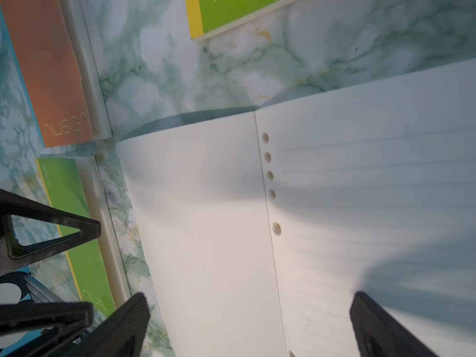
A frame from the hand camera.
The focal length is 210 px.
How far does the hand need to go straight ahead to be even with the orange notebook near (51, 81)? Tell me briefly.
Around 156 millimeters forward.
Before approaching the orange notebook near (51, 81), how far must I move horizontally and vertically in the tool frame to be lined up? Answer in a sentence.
It's 180 millimeters to the left and 81 millimeters up in the gripper's frame.
